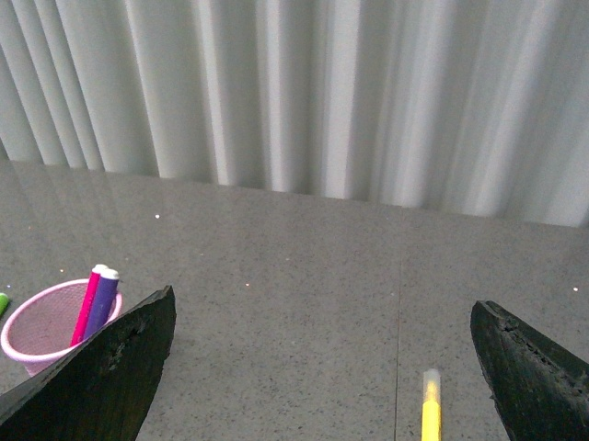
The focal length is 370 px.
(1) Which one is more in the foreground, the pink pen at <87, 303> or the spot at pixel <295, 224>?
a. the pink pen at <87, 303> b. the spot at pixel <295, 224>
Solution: a
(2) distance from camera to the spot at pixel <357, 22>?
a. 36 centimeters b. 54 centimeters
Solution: b
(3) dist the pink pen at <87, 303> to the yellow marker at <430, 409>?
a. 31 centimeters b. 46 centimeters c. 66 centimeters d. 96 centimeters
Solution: a
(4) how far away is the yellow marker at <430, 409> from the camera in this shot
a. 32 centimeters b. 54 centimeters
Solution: a
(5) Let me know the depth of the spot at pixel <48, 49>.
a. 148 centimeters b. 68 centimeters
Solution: b
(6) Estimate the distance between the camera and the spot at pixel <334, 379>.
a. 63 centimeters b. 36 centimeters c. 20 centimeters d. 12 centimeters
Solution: b
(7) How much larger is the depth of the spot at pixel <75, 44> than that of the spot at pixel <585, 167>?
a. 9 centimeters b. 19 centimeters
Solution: a
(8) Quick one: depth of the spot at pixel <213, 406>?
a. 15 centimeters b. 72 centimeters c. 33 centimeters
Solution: c
